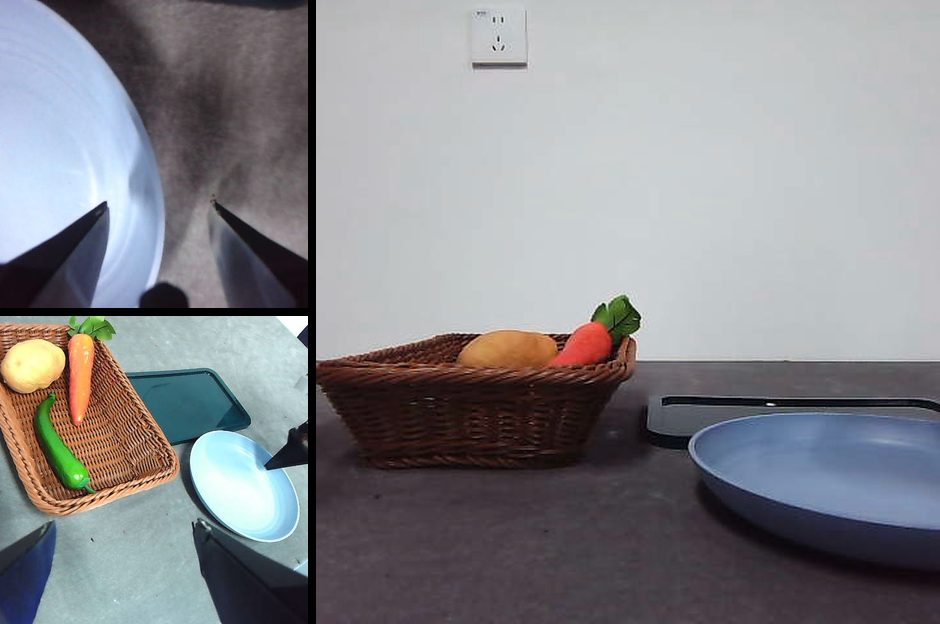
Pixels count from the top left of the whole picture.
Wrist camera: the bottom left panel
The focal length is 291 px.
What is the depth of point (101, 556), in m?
0.344
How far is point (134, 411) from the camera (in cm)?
41.6
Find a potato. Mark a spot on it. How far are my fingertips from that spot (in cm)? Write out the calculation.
Where the fingertips would meet: pixel (125, 529), depth ~ 13.3 cm
Potato: pixel (33, 365), depth ~ 38.7 cm
Ahead = object depth - fingertip depth = 38.7 - 13.3 = 25.4 cm
Right of the fingertips ~ -12.3 cm
Down from the fingertips ~ -16.6 cm
Distance = sqrt(ahead**2 + right**2 + down**2) = sqrt(25.4**2 + (-12.3)**2 + (-16.6)**2) = 32.7 cm
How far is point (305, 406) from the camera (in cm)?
71.0
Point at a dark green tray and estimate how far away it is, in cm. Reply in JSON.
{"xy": [185, 403], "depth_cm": 55.0}
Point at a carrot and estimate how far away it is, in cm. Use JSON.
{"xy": [81, 370], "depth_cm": 42.1}
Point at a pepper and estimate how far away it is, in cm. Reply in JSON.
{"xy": [58, 446], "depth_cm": 35.6}
